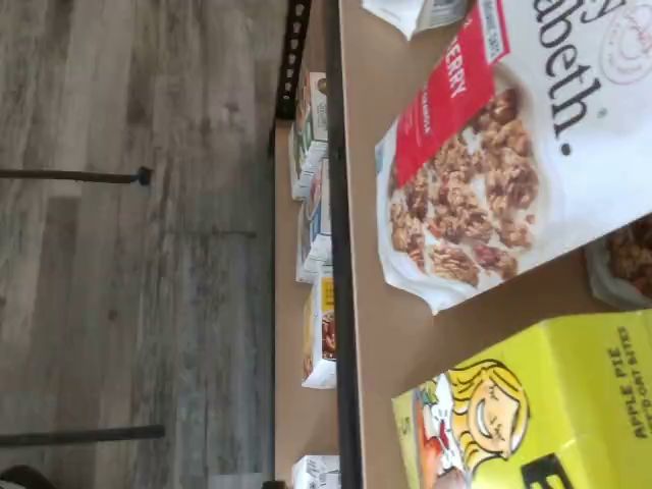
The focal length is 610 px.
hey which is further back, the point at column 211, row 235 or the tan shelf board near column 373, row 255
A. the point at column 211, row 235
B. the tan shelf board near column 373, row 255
A
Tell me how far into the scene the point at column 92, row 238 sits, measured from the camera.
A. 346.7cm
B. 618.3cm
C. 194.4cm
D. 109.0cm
D
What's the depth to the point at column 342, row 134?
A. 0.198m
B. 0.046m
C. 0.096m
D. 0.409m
D
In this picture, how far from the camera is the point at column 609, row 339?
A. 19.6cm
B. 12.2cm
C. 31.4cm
A
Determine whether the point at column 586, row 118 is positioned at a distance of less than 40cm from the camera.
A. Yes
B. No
A
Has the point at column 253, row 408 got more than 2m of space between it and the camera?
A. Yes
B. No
B
